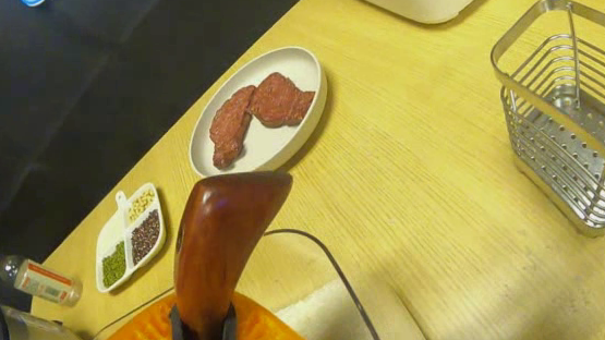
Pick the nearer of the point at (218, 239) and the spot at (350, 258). The point at (218, 239).
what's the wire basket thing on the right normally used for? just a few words holding and draining utensils
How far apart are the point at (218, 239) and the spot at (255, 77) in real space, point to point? 42.0 cm.
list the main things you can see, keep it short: meat on a plate, divided dish, metal basket, bottle, table
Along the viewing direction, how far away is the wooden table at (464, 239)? 22.4 cm.
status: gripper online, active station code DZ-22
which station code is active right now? the active station code is DZ-22.
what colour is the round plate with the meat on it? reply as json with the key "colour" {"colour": "white"}
